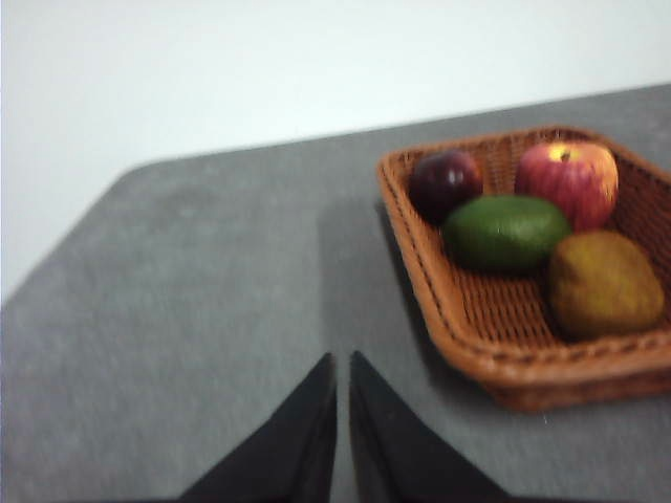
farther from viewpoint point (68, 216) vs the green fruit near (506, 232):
point (68, 216)
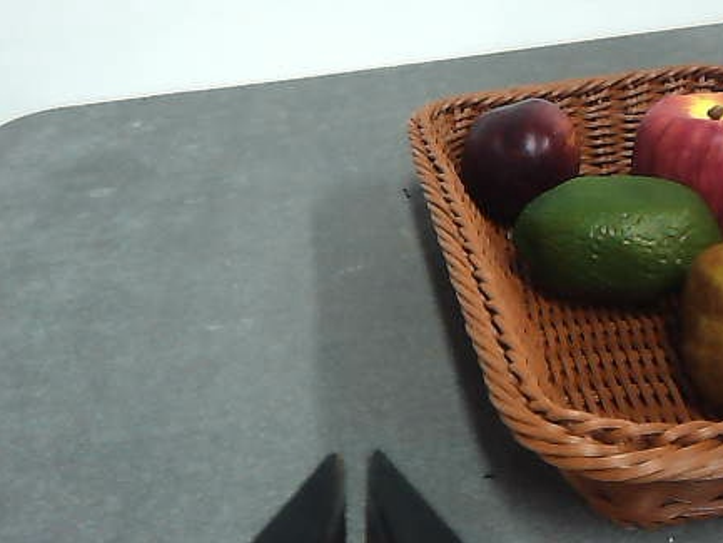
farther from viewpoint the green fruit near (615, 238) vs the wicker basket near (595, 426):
the green fruit
